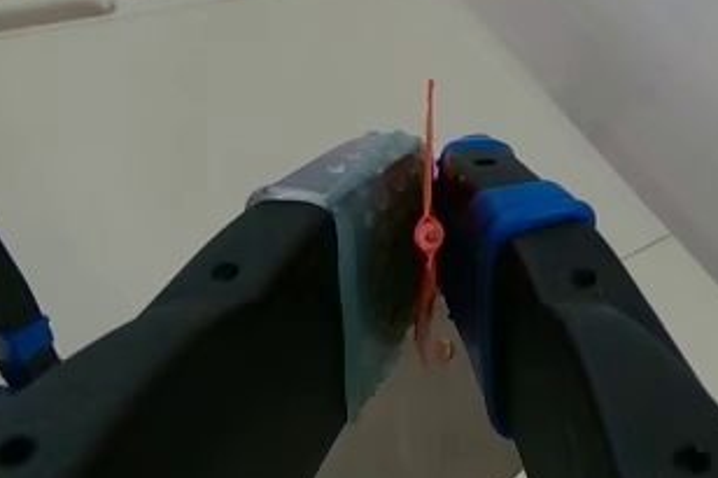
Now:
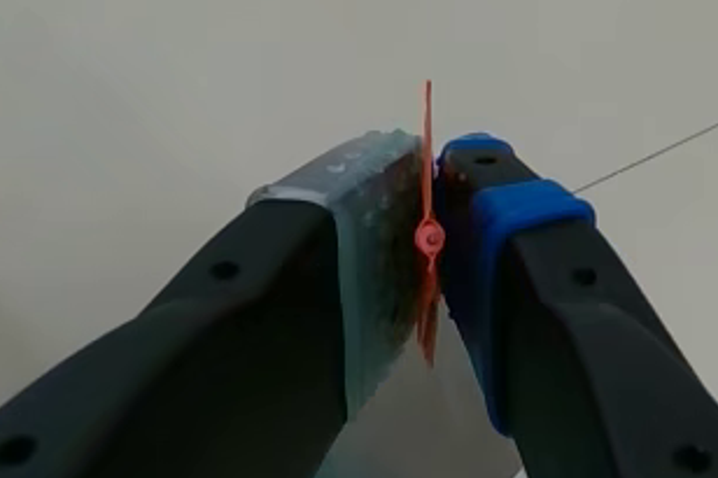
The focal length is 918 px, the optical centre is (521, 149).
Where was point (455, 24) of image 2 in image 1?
hidden
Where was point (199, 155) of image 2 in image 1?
hidden
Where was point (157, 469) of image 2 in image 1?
on the gripper
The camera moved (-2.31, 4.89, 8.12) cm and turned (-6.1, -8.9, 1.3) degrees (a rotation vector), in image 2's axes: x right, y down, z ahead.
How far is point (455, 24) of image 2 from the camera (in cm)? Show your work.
Same point in image 1: hidden, so can't triangulate
Estimated depth ≈ 37.2 cm
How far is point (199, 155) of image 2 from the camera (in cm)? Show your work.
Same point in image 1: hidden, so can't triangulate
Estimated depth ≈ 30.6 cm
